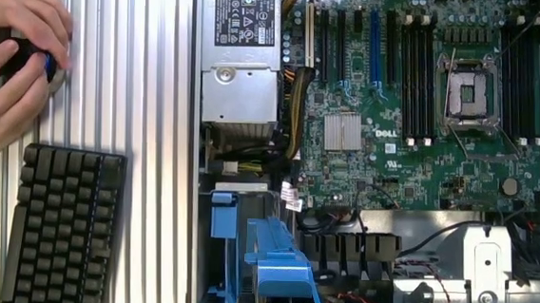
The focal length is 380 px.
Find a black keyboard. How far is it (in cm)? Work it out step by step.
Position in the image: (68, 195)
Opposite edges: (6, 261), (104, 278)
Size in pixels = √((104 - 6)² + (278 - 261)²) = 99 px
Real size ≈ 11.6 cm
Depth = focal length × real size / size in pixels = 380 × 11.6 / 99 = 44.5 cm
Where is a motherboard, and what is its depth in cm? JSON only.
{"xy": [424, 105], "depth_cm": 44.9}
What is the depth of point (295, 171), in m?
0.403
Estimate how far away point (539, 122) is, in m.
0.446
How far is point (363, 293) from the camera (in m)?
0.364
